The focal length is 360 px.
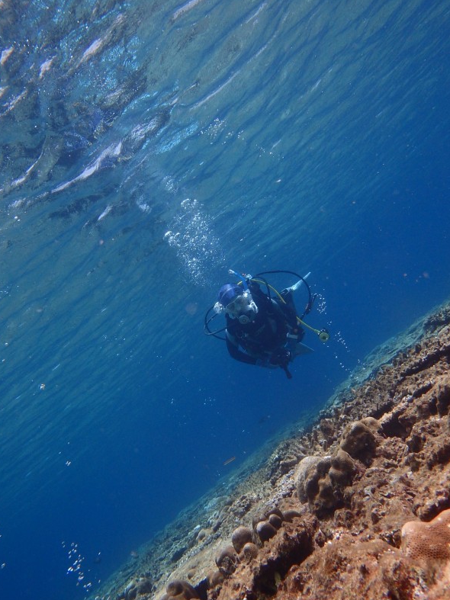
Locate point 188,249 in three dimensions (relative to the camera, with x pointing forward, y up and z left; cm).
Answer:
(2270, 319, 229)

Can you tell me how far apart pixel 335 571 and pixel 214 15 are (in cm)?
1346

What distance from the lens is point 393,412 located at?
12.8 feet

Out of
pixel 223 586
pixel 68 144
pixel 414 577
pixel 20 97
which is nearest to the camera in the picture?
pixel 414 577

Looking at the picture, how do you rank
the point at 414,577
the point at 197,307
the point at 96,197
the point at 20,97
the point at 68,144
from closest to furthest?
1. the point at 414,577
2. the point at 20,97
3. the point at 68,144
4. the point at 96,197
5. the point at 197,307

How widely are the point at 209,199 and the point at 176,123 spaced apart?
20.6ft

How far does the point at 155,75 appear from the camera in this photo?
11.1 metres

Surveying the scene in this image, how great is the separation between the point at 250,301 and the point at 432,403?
590 cm

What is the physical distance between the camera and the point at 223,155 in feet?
56.9

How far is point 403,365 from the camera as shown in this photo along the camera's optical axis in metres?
5.91

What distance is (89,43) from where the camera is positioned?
8958 millimetres

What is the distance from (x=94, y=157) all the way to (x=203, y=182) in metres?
6.72

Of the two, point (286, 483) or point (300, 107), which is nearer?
point (286, 483)

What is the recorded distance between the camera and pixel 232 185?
65.4 ft

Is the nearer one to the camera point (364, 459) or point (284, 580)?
point (284, 580)

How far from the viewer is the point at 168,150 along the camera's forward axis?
47.7 ft

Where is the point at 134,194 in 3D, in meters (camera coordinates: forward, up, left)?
(15.37, 4.55, 3.87)

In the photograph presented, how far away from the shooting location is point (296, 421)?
18485 millimetres

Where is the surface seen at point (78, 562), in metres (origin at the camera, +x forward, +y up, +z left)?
(75.12, -54.18, 30.33)

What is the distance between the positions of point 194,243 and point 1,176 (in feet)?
43.5

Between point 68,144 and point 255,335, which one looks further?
point 68,144

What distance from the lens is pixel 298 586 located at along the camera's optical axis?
94.8 inches

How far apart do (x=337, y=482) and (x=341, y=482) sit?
32 mm
